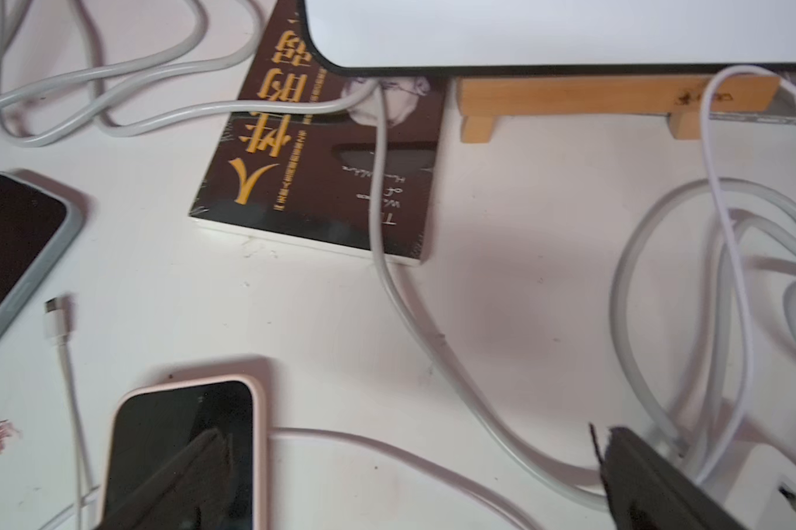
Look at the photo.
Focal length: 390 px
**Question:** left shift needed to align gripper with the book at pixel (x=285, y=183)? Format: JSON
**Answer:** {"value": true}

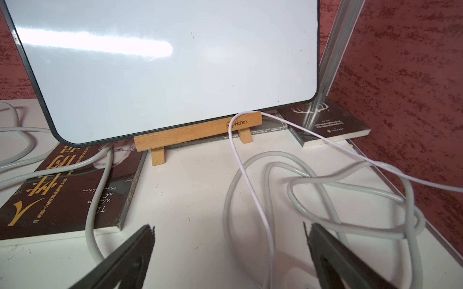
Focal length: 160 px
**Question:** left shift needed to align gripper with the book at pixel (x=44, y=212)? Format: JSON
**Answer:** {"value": true}

